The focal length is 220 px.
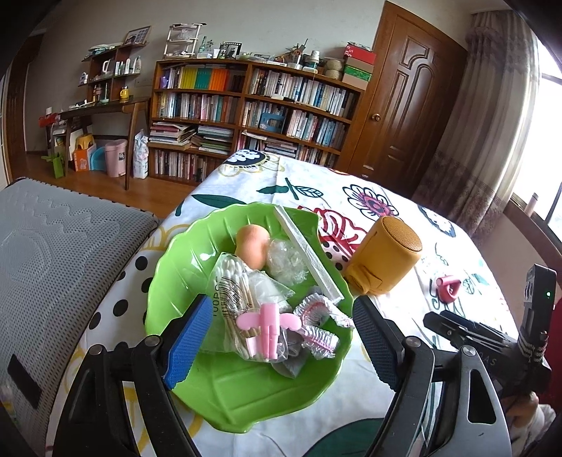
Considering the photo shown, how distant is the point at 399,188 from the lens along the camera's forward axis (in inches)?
69.43

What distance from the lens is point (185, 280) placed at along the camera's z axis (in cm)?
18.3

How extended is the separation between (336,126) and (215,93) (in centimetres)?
94.3

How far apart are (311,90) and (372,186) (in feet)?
3.87

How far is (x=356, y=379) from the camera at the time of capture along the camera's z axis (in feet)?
0.54

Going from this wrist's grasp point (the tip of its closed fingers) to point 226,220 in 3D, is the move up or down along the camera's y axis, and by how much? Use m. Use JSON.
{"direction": "up", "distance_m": 0.055}

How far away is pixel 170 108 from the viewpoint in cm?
136.8

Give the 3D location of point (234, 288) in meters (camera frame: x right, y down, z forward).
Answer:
(-0.035, 0.037, 0.153)

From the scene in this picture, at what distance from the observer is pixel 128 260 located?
56.3cm

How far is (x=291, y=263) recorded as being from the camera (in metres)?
0.21

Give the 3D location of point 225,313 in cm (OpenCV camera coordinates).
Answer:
(-4.0, 5.3, 14.5)

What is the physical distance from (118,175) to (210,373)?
219.4 centimetres

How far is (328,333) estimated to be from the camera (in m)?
0.15

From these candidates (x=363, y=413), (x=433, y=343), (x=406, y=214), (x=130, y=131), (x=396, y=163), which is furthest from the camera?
(x=396, y=163)

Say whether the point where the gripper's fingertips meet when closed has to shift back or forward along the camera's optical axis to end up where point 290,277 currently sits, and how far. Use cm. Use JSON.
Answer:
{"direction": "forward", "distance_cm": 7.9}

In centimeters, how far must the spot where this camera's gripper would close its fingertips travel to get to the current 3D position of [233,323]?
4.3

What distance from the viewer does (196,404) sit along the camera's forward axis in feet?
0.31

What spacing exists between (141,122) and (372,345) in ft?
6.95

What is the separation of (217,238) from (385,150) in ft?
6.05

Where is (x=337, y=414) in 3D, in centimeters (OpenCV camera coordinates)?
(4.7, 15.0, 13.3)

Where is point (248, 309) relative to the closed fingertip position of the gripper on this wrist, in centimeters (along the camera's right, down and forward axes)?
(-2.3, 1.6, 1.6)

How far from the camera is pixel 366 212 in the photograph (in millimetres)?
412

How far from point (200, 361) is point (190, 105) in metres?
1.81

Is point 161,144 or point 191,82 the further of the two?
point 161,144

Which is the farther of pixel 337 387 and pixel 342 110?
pixel 342 110

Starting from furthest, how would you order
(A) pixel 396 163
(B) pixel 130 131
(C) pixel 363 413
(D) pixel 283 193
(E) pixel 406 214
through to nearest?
(A) pixel 396 163
(B) pixel 130 131
(E) pixel 406 214
(D) pixel 283 193
(C) pixel 363 413

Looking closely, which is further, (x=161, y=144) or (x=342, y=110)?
(x=161, y=144)
